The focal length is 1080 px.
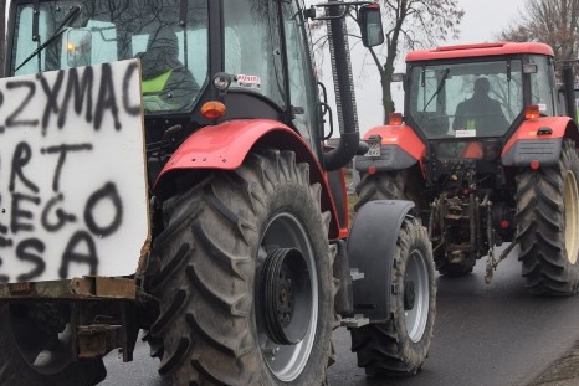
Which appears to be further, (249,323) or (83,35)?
(83,35)

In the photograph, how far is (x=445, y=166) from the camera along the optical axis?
12299mm

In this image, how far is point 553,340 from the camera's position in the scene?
915cm

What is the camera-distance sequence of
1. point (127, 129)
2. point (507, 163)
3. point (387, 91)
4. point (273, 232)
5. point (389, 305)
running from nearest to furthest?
point (127, 129) < point (273, 232) < point (389, 305) < point (507, 163) < point (387, 91)

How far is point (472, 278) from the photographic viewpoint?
13569mm

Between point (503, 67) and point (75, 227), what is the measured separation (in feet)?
26.7

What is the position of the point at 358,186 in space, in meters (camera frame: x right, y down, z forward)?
(0.77, -0.07, 12.09)

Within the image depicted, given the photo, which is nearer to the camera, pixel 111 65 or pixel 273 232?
pixel 111 65

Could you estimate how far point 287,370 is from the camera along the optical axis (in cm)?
604

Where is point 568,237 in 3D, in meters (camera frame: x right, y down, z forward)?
(3.14, 0.50, 12.39)

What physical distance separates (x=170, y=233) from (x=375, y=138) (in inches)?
257

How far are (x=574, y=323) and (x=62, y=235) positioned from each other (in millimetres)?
6181

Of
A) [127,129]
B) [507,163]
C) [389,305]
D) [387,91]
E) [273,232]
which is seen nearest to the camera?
[127,129]

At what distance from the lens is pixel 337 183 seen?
7.65 m

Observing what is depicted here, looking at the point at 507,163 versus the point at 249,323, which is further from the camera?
the point at 507,163

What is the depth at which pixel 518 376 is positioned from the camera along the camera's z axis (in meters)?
7.73

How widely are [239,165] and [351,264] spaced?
2088 millimetres

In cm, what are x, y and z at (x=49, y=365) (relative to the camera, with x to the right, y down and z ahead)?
(-141, 101, 623)

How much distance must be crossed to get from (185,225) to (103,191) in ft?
1.47

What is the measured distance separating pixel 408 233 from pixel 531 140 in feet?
14.7

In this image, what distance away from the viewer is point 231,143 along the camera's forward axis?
5.43 metres

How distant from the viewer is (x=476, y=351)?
876 cm

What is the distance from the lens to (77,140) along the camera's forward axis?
5.16 meters
